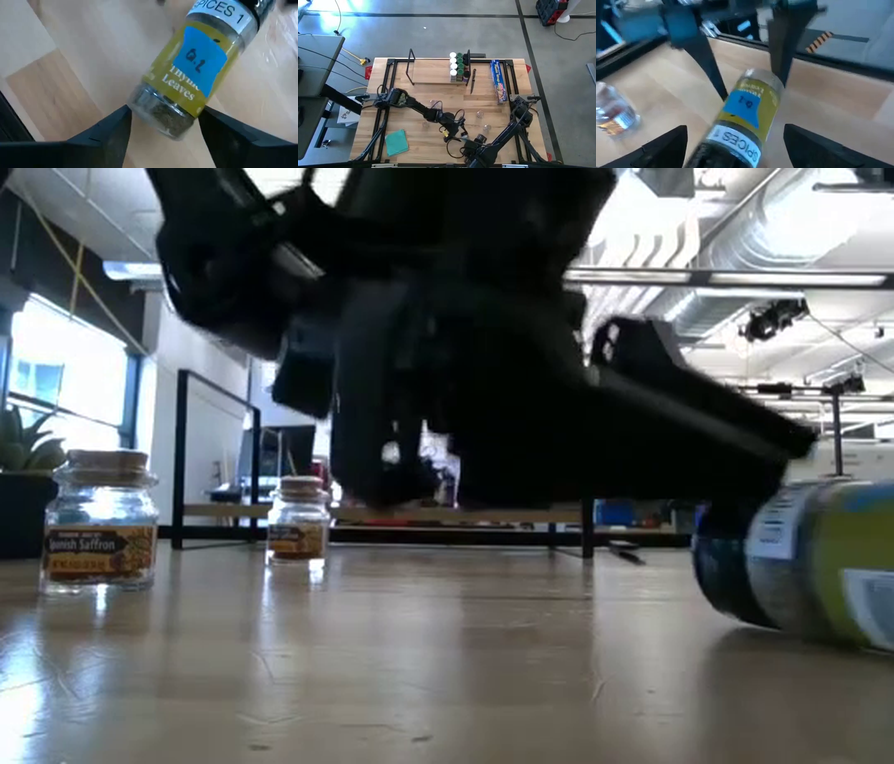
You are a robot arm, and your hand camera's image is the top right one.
**Along the tool's pointing axis, how far past the tip is the tipped-over spice jar at <737, 126> (inches)? Tell me briefly.**
Close to 0.4 in.

